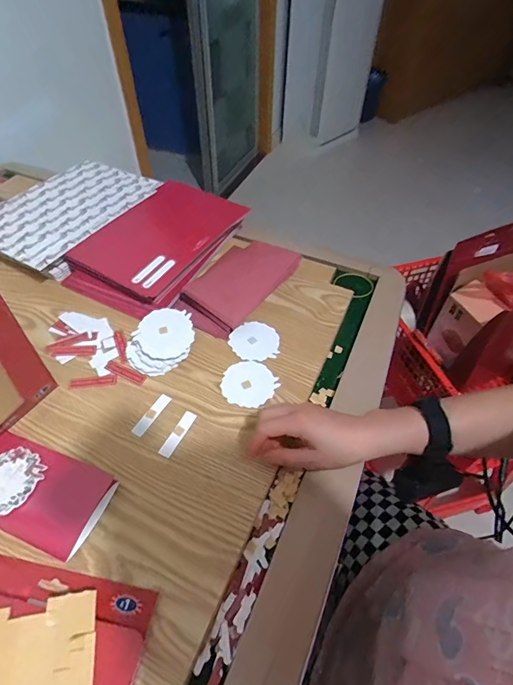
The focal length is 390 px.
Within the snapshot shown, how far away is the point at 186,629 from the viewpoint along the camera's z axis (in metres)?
0.333

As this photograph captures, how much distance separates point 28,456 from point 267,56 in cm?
193.4

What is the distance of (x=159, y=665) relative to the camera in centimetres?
31.7

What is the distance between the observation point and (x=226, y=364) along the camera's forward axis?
1.673 ft

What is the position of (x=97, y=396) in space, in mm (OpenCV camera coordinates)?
(-196, 67, 480)

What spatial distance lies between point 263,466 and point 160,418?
134 mm

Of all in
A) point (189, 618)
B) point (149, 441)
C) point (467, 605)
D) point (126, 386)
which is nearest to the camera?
point (467, 605)

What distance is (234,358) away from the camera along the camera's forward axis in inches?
20.27

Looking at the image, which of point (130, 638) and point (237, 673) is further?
point (237, 673)

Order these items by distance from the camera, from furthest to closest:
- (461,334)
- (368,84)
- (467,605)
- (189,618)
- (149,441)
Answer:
(368,84) > (461,334) > (149,441) > (189,618) > (467,605)

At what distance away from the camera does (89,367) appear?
505 mm

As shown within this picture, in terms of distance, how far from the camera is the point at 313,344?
537 mm

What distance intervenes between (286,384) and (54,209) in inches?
19.10

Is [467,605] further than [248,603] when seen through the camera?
No

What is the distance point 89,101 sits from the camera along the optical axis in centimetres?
108.2

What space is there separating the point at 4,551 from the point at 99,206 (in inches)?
20.18

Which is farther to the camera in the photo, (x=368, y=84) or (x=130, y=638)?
(x=368, y=84)

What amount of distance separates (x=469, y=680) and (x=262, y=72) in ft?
6.928

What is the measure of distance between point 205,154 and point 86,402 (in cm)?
164.2

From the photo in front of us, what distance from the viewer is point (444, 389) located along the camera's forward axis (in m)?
0.711

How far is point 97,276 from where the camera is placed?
1.893ft

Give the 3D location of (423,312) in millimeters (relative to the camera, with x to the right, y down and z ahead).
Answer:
(365, -66, 851)

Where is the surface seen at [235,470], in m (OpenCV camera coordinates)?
(-0.023, 0.139, 0.422)
